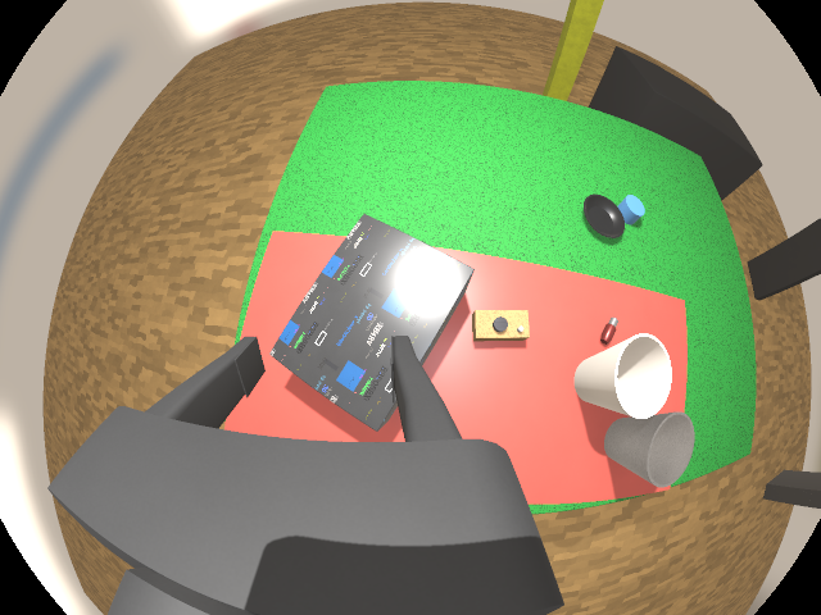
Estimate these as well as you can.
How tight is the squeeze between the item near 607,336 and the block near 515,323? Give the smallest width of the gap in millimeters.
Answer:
around 108 mm
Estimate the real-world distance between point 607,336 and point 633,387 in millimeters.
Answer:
around 75 mm
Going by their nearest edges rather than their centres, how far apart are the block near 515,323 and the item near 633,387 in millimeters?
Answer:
around 78 mm
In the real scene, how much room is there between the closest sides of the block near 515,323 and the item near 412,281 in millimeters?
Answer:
around 20 mm
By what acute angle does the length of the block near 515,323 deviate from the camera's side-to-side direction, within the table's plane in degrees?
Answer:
around 1 degree
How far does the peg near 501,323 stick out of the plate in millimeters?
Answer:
around 8 mm
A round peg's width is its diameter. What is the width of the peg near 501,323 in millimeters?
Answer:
around 16 mm
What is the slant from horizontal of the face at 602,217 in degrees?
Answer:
around 1 degree
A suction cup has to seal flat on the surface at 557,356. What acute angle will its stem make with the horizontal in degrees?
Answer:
around 90 degrees
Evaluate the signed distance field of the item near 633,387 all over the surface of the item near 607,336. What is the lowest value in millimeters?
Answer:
around 18 mm
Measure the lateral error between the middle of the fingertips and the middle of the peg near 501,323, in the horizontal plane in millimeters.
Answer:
around 138 mm
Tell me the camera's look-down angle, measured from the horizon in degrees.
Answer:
around 75 degrees
